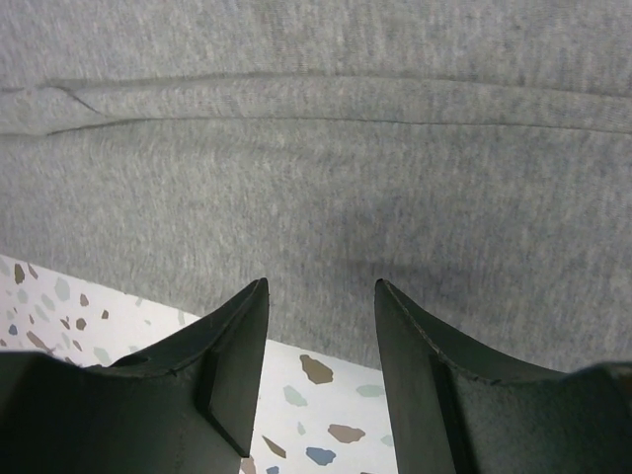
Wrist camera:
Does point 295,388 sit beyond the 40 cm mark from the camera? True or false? False.
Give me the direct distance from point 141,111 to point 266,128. 7.2 cm.
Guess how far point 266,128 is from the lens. 16.6 cm.
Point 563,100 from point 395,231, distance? 7.1 cm.
